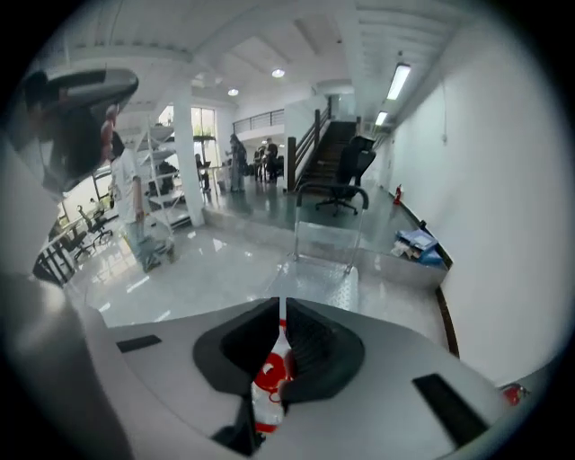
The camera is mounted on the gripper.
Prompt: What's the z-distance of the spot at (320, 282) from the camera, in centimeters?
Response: I'd estimate 97.4 cm.

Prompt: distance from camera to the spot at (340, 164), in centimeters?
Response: It's about 149.0 cm away.

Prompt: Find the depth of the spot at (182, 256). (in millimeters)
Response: Roughly 1504 mm from the viewpoint.

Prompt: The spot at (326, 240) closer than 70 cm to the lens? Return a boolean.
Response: false

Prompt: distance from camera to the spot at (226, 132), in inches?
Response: I'd say 227.5 in.

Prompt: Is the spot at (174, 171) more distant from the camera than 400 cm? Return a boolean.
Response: false

